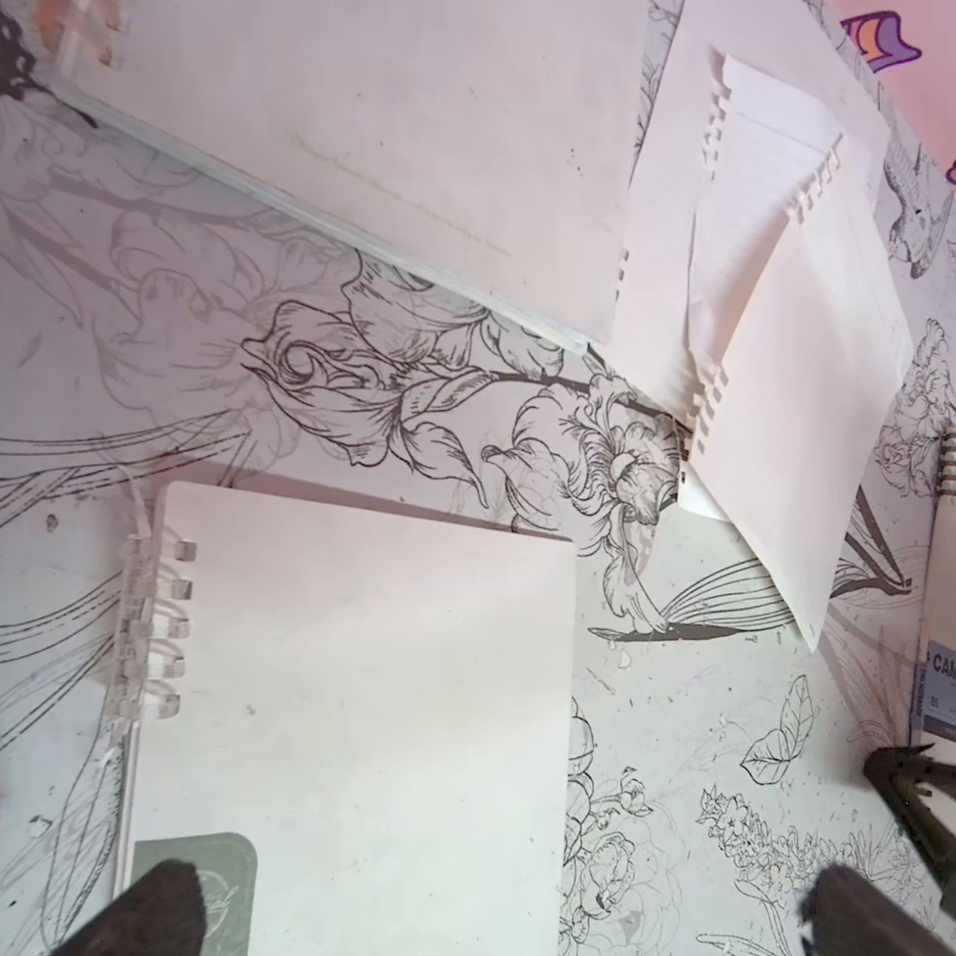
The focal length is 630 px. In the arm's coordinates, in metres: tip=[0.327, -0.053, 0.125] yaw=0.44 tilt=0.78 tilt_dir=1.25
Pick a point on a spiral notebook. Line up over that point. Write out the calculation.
Spiral notebook: pixel (343, 656)
Going straight down, the gripper lands at: (303, 750)
Gap right in the picture ≈ 0.012 m
Gap up in the picture ≈ 0.024 m
Picture right, in the arm's axes = (cos(yaw), sin(yaw)) = (cos(0.44), sin(0.44)) = (0.905, 0.426)
Picture up, in the arm's axes = (-sin(yaw), cos(yaw)) = (-0.426, 0.905)
Move = gap right · picture right + gap up · picture up = 0.012 · (0.905, 0.426) + 0.024 · (-0.426, 0.905) = (0.001, 0.027) m
Goal = tip + move = (0.327, -0.053) + (0.001, 0.027) = (0.328, -0.026) m
Distance to move = √(0.001² + 0.027²) = 0.027 m
Lined up before the move (within 0.02 m)? 0.027 ≥ 0.02, so no
